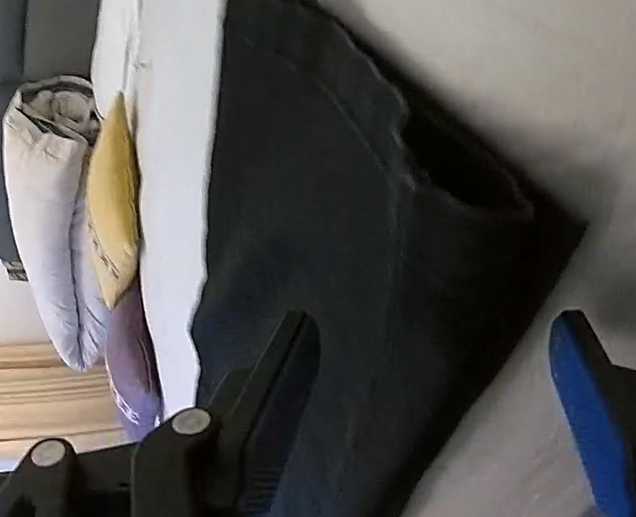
Given the point at (13, 427) and the point at (610, 180), return the one farther from the camera.
That's the point at (13, 427).
Given the point at (46, 256) and the point at (587, 275), return the one farther from the camera.
That's the point at (46, 256).
What distance separates the point at (2, 26) from the camera? Round it.
Approximately 1.7 m.
quick q: the point at (84, 245) under 0.9 m from the cam? True or false?
False.
Kindly provide the distance between the point at (32, 57) and the point at (587, 275). Round it.
The distance is about 2.3 m.
